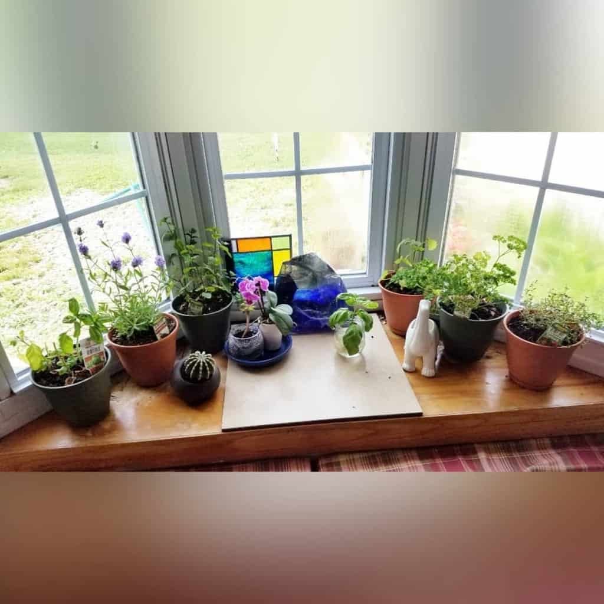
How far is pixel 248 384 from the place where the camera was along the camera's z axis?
1267mm

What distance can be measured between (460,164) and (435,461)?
85cm

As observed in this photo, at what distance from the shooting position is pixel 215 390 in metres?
1.25

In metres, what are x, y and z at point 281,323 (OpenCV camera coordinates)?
(-0.06, 0.06, 1.26)

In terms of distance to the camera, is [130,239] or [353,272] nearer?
[130,239]

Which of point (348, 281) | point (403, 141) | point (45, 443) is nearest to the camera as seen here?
point (45, 443)

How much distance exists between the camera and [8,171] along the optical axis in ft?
3.33

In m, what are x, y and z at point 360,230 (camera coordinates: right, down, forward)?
(0.20, -0.24, 1.52)

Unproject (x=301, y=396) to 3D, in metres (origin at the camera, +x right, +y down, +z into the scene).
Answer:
(0.00, 0.25, 1.21)

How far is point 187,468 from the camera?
1.18 metres

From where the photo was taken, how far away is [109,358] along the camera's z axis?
1146 millimetres

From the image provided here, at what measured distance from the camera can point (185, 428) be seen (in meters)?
1.15

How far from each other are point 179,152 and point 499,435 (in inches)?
45.9

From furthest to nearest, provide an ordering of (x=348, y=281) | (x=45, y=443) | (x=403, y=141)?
1. (x=348, y=281)
2. (x=403, y=141)
3. (x=45, y=443)

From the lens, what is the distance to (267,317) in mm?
1315

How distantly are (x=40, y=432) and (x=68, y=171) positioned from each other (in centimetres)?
65

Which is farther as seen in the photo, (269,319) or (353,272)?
(353,272)

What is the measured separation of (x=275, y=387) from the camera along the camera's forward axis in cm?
125

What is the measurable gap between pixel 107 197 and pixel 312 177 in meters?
0.60

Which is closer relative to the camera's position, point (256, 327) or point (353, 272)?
point (256, 327)

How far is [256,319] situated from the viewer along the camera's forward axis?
134cm

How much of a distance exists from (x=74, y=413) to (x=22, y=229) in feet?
1.49

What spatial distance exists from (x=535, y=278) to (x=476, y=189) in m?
0.31
